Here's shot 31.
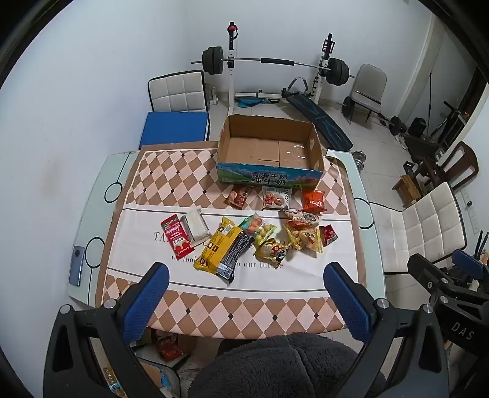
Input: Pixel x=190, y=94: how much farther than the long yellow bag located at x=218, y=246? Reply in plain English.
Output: My estimate is 0.565m.
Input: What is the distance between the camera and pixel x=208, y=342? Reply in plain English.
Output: About 0.956m from the camera.
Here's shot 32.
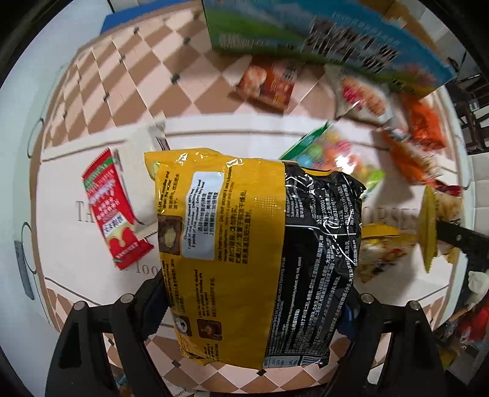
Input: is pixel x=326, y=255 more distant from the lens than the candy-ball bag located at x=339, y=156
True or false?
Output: false
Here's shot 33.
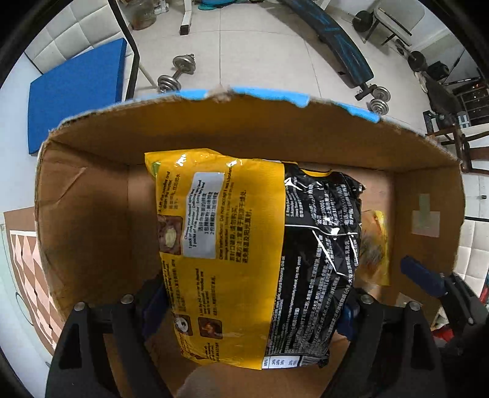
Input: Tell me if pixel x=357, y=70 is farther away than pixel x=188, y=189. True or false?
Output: true
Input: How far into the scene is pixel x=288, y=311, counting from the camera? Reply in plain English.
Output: The depth is 0.075m.
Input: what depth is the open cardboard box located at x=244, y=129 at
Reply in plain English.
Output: Looks like 0.090m.
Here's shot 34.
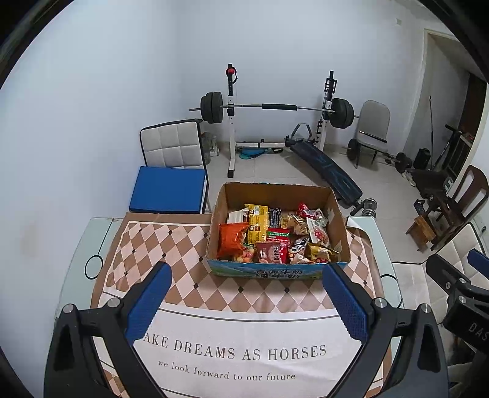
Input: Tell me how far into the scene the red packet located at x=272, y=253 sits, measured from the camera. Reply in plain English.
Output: Depth: 0.469m.
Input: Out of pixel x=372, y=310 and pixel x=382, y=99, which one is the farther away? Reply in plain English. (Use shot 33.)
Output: It would be pixel x=382, y=99.
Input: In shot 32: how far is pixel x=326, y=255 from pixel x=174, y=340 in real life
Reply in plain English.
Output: Estimated: 0.223m.
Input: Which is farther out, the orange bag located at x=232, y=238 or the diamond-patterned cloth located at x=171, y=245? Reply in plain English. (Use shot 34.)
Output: The diamond-patterned cloth.
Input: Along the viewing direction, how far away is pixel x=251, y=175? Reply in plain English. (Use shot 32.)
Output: It's about 0.081m away.
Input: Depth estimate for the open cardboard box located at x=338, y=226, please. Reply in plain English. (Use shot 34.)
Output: 0.472m, roughly.
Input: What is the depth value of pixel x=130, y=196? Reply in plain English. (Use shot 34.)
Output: I'd say 0.934m.
